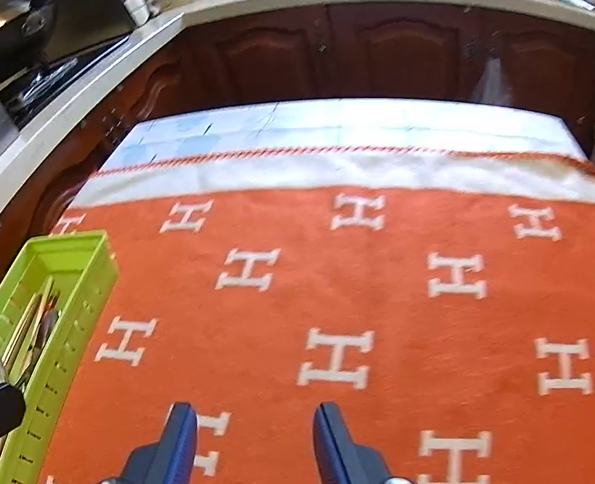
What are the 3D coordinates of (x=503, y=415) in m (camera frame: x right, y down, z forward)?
(0.139, 0.106, 0.215)

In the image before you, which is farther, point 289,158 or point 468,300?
point 289,158

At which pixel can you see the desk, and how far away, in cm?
[318, 124], 49.9 cm

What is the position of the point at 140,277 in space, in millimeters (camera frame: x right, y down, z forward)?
(-146, 30, 349)

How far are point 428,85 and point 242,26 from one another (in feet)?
1.570

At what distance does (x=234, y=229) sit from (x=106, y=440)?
0.723ft

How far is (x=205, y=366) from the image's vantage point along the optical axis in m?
0.273

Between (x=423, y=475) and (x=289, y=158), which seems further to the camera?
(x=289, y=158)

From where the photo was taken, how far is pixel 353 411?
0.772ft

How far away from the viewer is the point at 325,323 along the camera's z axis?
286 mm

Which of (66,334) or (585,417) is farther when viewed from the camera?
(66,334)

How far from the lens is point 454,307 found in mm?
279

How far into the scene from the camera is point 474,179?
37.9 centimetres

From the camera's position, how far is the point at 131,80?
2.265ft

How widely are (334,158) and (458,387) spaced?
0.277 meters

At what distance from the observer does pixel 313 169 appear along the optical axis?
0.422 metres

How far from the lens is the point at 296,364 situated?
0.265 metres

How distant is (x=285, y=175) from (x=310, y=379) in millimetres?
234
